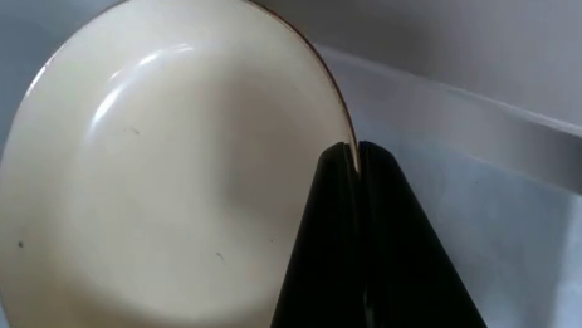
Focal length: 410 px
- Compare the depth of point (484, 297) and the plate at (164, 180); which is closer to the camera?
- The plate at (164, 180)
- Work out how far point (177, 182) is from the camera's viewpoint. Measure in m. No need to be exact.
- 0.18 m
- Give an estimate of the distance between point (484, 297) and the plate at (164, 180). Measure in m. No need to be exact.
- 0.58 m
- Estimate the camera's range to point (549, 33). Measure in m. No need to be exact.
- 0.24 m
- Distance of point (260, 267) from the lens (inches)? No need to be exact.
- 7 in
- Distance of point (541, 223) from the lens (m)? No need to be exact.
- 0.55 m
